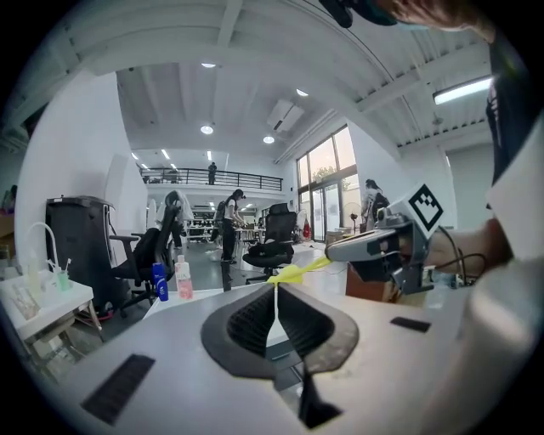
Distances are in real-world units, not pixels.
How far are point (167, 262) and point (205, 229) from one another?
5.234 meters

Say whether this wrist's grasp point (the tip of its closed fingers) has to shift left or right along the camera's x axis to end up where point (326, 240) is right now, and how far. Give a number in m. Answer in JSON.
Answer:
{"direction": "right", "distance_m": 1.669}

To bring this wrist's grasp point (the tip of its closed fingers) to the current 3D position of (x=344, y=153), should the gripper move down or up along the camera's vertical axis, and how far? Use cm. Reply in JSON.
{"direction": "up", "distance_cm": 236.5}

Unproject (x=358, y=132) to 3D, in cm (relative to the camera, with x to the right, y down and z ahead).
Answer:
(259.5, -261.8, 299.9)

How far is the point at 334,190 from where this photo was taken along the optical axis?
4445mm

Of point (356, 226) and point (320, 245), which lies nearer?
point (356, 226)

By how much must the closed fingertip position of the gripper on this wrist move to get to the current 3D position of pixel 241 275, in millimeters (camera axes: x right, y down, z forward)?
(-517, 898, 1847)

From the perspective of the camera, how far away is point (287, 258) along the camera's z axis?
1.454 m

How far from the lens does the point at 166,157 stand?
190.05 inches

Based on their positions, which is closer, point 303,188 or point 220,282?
point 220,282

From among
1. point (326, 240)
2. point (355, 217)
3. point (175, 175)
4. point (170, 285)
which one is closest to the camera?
point (170, 285)

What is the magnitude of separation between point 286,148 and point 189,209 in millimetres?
5991

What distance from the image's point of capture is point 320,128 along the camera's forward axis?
4236 millimetres

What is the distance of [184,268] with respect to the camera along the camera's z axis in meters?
0.485

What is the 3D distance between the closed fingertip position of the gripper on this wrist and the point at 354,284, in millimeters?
1353

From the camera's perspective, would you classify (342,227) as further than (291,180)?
No

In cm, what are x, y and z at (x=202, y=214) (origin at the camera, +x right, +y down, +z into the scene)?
(-349.6, -17.6, 588.6)

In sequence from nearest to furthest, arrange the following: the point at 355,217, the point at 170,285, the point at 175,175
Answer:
1. the point at 170,285
2. the point at 355,217
3. the point at 175,175

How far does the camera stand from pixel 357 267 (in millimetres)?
179

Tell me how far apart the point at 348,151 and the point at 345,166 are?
0.565 metres

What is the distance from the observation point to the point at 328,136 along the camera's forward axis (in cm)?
439.1

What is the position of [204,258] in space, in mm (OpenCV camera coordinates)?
(-1784, 1065, 3009)

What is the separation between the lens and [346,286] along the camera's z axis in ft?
3.608

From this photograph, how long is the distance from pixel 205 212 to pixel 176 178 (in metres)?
2.224

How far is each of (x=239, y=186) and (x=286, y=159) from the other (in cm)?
290.8

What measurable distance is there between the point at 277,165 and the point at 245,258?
6643mm

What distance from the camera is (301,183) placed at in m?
6.043
